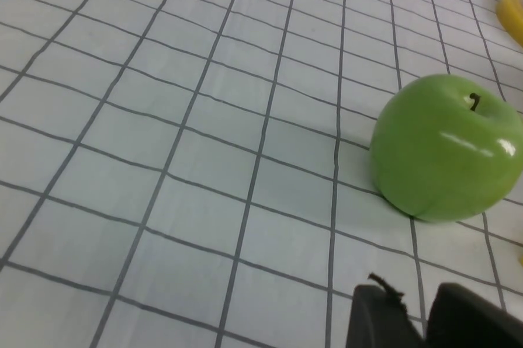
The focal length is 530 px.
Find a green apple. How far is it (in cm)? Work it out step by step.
Pixel: (448, 149)
Edge pixels: (382, 111), (508, 191)
Size in the image = sqrt((508 - 382)^2 + (191 - 111)^2) = 149 px
Actual size: about 7.4 cm
Depth = focal length * actual size / size in the image = 530 * 7.4 / 149 = 26.3 cm
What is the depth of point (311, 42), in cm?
41.0
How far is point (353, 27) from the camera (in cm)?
44.8
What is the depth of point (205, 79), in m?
0.341
